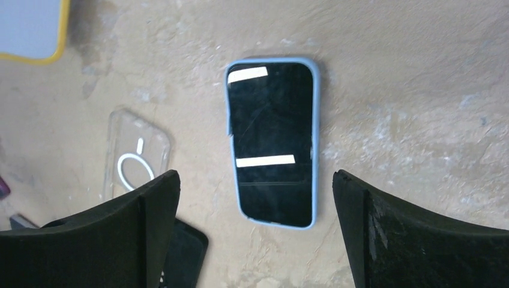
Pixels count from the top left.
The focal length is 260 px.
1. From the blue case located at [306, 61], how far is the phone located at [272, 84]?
The distance is about 3.0 cm.
